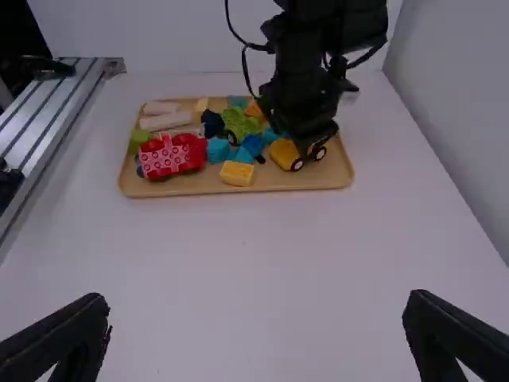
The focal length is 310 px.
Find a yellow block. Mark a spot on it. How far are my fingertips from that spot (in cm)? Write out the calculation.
Where the fingertips would meet: pixel (257, 309), depth ≈ 9.5 cm
Yellow block: pixel (237, 174), depth ≈ 48.3 cm
Ahead = object depth - fingertip depth = 48.3 - 9.5 = 38.8 cm
Right of the fingertips ≈ -2.9 cm
Down from the fingertips ≈ -6.6 cm
Total distance = √(ahead² + right² + down²) = √(38.8² + (-2.9)² + (-6.6)²) = 39.5 cm
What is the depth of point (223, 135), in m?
0.553
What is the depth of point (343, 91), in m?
0.429
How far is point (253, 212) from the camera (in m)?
0.465
